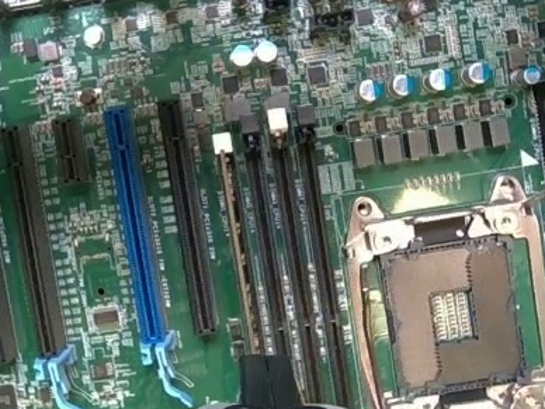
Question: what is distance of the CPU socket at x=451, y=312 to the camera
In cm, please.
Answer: 23 cm

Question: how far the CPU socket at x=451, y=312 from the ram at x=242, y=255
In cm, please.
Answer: 9 cm

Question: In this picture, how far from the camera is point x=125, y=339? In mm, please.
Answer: 222 mm

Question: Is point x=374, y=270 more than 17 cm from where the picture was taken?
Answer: yes

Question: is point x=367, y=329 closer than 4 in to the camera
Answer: no

